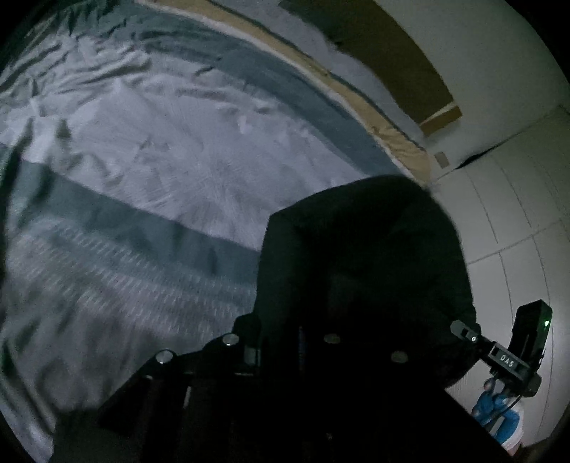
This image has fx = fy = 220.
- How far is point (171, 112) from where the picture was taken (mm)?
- 237 mm.
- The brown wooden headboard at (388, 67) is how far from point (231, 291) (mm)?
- That's roughly 1332 mm.
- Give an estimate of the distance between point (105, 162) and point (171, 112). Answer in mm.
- roughly 122 mm
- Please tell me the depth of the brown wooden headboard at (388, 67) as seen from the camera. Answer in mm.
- Its depth is about 818 mm.
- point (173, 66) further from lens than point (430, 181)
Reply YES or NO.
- NO
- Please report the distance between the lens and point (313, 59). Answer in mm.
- About 654 mm.
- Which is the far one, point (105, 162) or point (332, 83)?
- Point (332, 83), I'd say.
